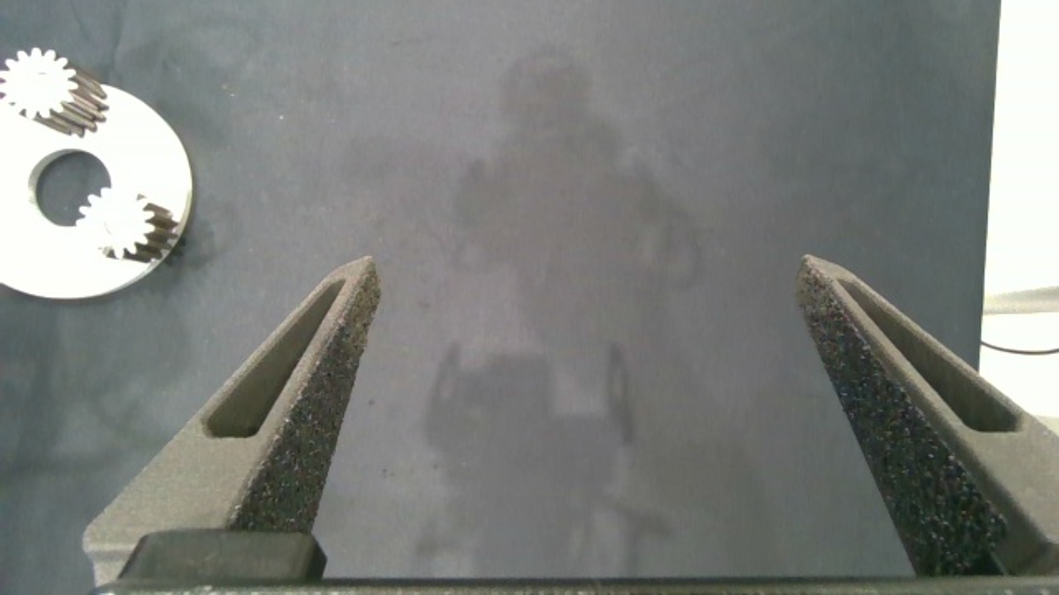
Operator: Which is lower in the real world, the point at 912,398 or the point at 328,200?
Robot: point at 328,200
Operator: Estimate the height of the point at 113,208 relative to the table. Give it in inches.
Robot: 1.2
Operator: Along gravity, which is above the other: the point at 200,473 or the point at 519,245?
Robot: point at 200,473
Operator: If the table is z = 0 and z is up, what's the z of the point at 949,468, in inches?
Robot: 11.0
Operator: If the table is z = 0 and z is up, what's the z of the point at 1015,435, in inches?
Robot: 11.1
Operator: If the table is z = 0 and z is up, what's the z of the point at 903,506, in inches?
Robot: 10.6
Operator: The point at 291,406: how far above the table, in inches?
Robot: 10.5
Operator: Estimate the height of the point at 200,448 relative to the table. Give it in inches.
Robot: 10.8
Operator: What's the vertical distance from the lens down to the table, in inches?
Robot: 13.9
